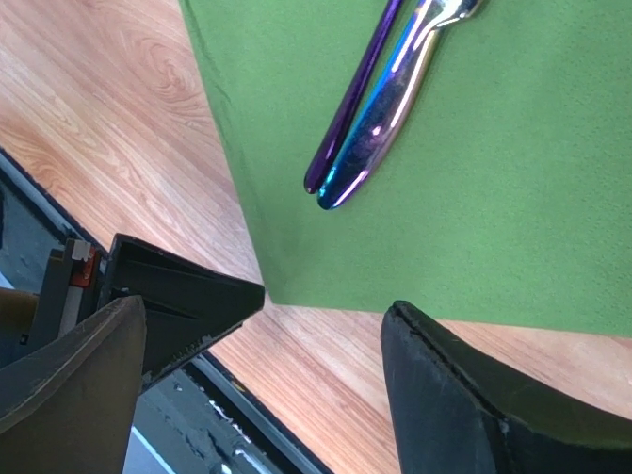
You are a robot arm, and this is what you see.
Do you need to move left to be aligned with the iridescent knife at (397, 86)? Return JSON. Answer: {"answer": false}
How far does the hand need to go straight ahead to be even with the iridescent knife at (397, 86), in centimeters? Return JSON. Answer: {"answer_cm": 10.4}
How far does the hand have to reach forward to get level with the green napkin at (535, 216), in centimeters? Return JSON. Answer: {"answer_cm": 6.0}
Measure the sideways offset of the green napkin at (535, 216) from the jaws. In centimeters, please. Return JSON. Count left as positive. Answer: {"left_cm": -9.6}
